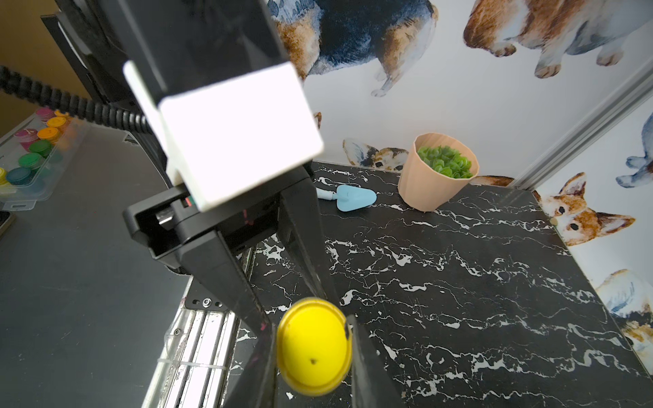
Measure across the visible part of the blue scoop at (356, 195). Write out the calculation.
Physical span ≈ 10.5 cm
Endpoints: (329, 200), (376, 193)
Span in pixels = √((376 - 329)² + (200 - 193)²) = 48 px
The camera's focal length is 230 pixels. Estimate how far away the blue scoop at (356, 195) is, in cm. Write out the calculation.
Distance from the camera = focal length × physical span / span in pixels = 230 × 10.5 / 48 = 50.3 cm
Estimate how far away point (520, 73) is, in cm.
45.0
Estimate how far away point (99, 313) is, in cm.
34.0
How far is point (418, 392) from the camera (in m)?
0.333
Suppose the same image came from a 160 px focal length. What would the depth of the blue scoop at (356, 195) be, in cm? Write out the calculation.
Distance from the camera = focal length × physical span / span in pixels = 160 × 10.5 / 48 = 35.0 cm
